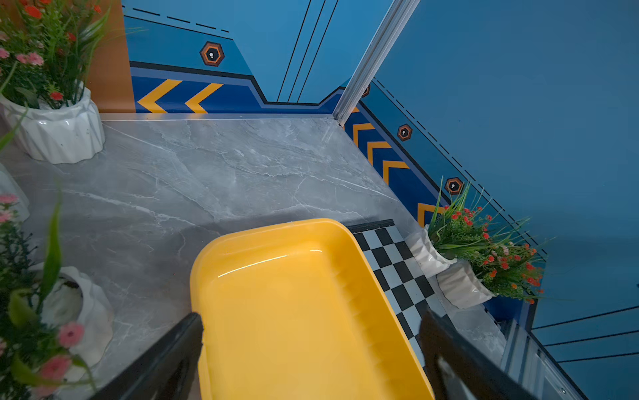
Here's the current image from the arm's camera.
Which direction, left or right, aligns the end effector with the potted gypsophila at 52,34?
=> left
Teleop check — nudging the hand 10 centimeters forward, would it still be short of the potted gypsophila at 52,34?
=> yes
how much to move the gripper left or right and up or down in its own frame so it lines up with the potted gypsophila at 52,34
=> left: 27.1 centimeters, up: 12.4 centimeters
